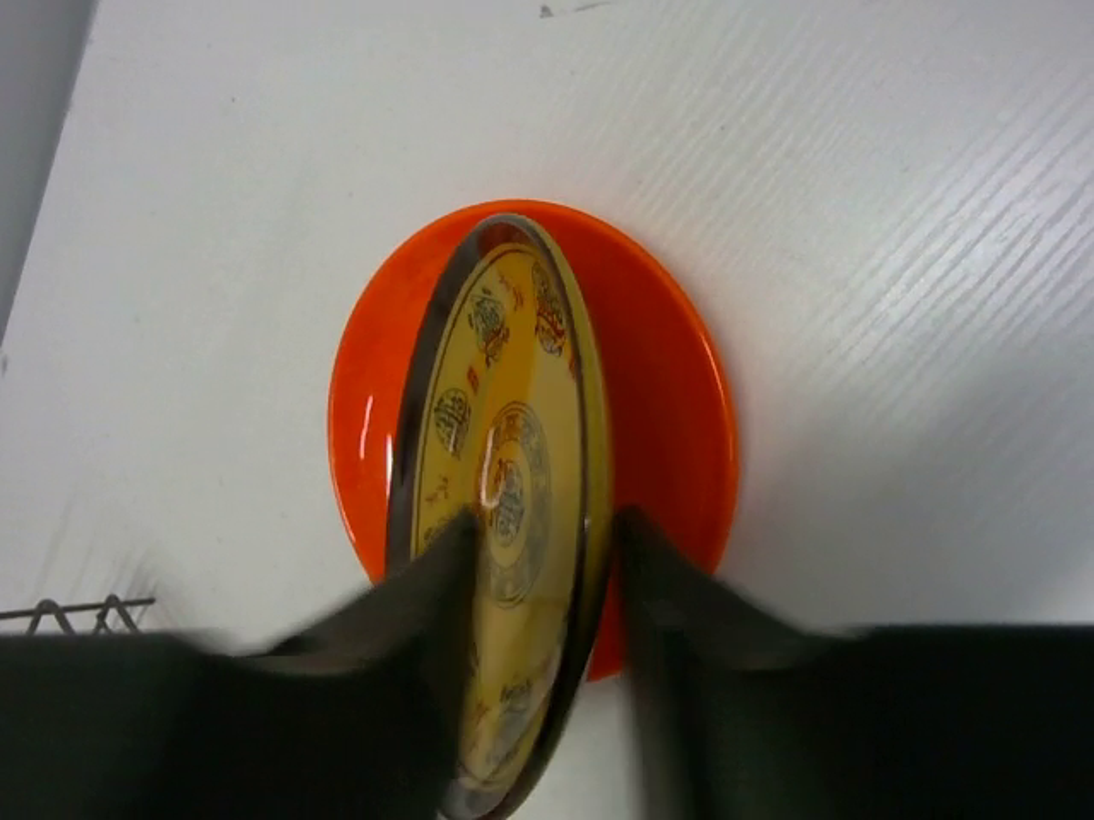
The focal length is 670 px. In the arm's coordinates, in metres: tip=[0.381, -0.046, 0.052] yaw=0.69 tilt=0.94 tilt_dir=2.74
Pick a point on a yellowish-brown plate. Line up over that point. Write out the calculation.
Yellowish-brown plate: pixel (505, 496)
Spot straight below the gripper: (546, 519)
Gap right in the picture: about -0.015 m
Gap up in the picture: about 0.004 m
Picture right, in the arm's axes = (cos(yaw), sin(yaw)) = (cos(0.69), sin(0.69)) = (0.771, 0.637)
Picture up, in the arm's axes = (-sin(yaw), cos(yaw)) = (-0.637, 0.771)
Move = gap right * picture right + gap up * picture up = -0.015 * (0.771, 0.637) + 0.004 * (-0.637, 0.771) = (-0.014, -0.006) m
New position = tip + move = (0.381, -0.046) + (-0.014, -0.006) = (0.367, -0.052) m
Distance to move = sqrt((-0.014)^2 + (-0.006)^2) = 0.015 m
Lined up before moving (within 0.02 m)? 0.015 < 0.02, so yes
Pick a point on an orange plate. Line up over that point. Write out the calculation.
Orange plate: pixel (684, 393)
Spot straight below the gripper: (546, 519)
Gap right in the picture: about 0.012 m
Gap up in the picture: about 0.027 m
Picture right, in the arm's axes = (cos(yaw), sin(yaw)) = (cos(0.69), sin(0.69)) = (0.771, 0.637)
Picture up, in the arm's axes = (-sin(yaw), cos(yaw)) = (-0.637, 0.771)
Move = gap right * picture right + gap up * picture up = 0.012 * (0.771, 0.637) + 0.027 * (-0.637, 0.771) = (-0.008, 0.028) m
New position = tip + move = (0.381, -0.046) + (-0.008, 0.028) = (0.373, -0.018) m
Distance to move = sqrt((-0.008)^2 + 0.028^2) = 0.029 m
Lined up before moving (within 0.02 m)? 0.029 >= 0.02, so no
